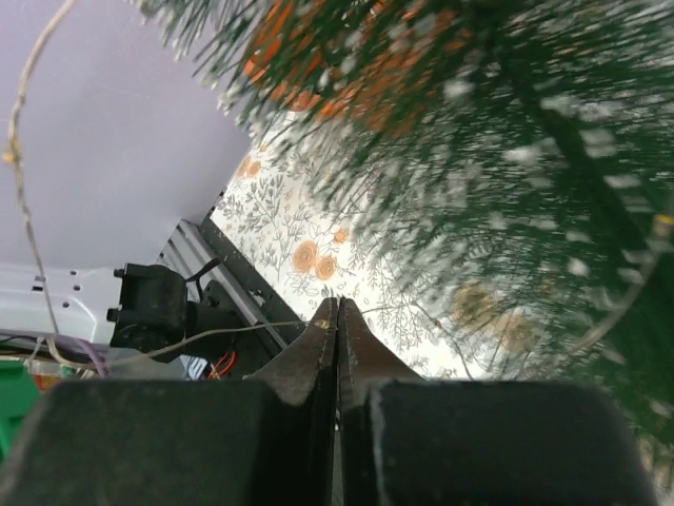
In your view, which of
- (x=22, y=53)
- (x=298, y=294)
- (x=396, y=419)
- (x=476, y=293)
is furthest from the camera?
(x=22, y=53)

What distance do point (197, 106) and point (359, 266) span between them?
437 mm

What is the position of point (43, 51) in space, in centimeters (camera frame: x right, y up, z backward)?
(-39.1, 27.1, -53.5)

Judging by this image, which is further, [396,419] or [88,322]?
[88,322]

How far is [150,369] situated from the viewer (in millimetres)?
626

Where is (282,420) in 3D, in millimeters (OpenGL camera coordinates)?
(-6, -17, -42)

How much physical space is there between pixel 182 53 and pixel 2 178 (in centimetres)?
31.1

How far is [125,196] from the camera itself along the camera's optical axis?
26.34 inches

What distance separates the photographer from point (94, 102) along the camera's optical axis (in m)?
0.590

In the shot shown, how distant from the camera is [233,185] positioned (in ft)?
2.151

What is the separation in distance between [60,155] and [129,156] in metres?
0.091

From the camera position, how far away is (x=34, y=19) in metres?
0.519

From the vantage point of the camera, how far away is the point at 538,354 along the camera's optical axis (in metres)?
0.282

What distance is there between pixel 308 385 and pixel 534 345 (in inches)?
10.15

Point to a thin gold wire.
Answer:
(245, 329)

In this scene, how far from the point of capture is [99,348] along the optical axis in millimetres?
407

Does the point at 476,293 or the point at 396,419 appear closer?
the point at 396,419

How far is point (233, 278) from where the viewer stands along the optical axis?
1.858 ft
